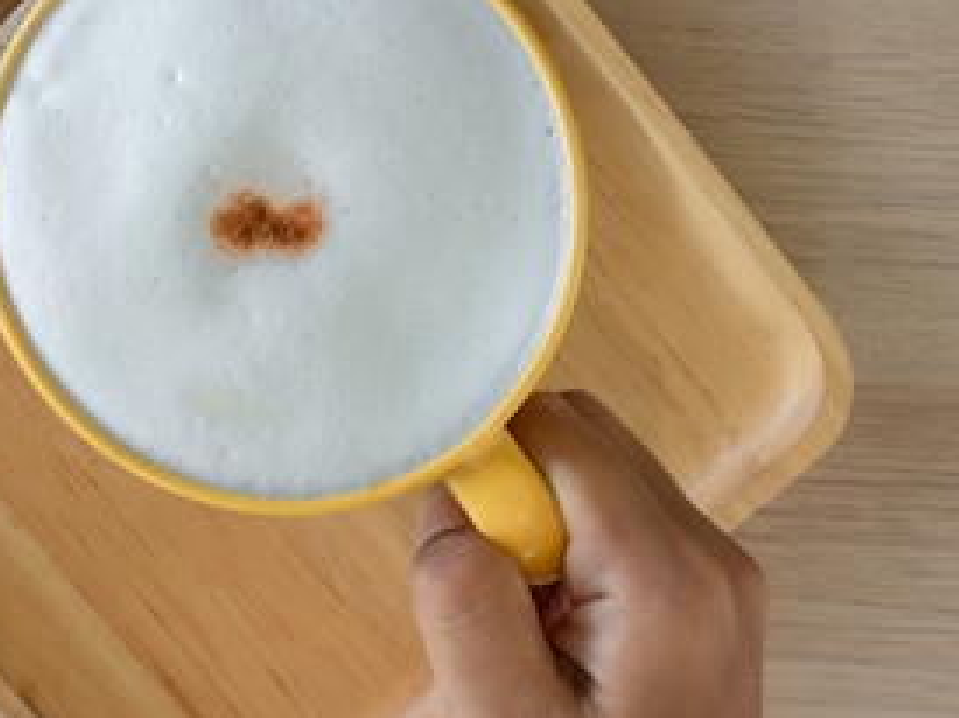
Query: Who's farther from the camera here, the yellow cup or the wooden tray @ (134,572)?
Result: The wooden tray
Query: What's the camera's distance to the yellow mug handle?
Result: 565 mm
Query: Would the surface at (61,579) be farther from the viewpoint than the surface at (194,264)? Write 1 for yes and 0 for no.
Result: 1
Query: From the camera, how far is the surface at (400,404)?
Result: 559 mm
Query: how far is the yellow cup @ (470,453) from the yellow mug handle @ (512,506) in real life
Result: 14 mm
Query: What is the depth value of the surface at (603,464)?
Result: 587 mm
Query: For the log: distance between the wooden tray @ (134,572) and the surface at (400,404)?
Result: 123 mm
